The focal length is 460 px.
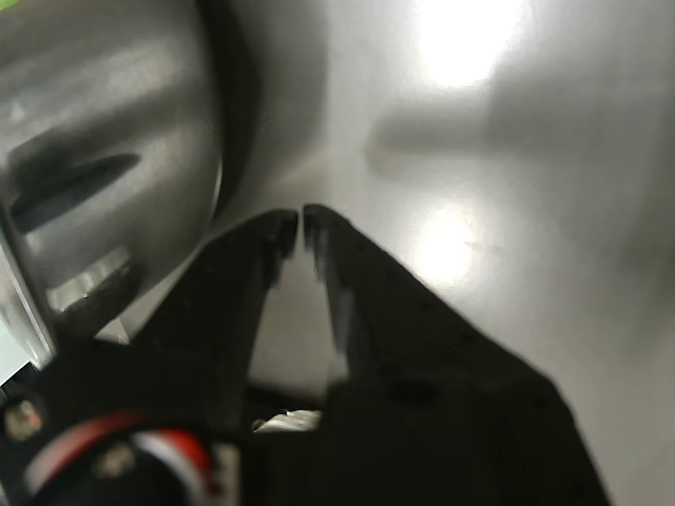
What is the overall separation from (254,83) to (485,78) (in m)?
0.08

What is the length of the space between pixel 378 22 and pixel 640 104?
0.254 ft

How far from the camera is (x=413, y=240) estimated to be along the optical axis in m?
0.15

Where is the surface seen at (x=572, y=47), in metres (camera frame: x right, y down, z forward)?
(0.063, -0.053, 0.091)

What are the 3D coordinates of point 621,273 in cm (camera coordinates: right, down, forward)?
(9.0, 0.5, 11.4)

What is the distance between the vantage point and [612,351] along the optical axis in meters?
0.13

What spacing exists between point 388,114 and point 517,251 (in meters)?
0.06

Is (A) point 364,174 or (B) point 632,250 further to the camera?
(A) point 364,174

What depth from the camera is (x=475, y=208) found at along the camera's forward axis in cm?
13.5

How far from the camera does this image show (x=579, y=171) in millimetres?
109

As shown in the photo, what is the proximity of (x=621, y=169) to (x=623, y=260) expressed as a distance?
0.03 m

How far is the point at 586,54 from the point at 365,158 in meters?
0.08

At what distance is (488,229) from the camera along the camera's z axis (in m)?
0.14

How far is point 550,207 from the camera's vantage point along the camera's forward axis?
0.12 metres

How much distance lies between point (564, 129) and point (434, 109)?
0.129 feet

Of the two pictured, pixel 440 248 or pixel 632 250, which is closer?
pixel 632 250

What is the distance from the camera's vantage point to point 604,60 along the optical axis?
0.287 feet

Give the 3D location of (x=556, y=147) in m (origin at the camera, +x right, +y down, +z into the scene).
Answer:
(0.063, -0.030, 0.110)

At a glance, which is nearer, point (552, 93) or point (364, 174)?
point (552, 93)

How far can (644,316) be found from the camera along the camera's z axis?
4.52 inches

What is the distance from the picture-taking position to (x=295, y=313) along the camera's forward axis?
0.21 metres
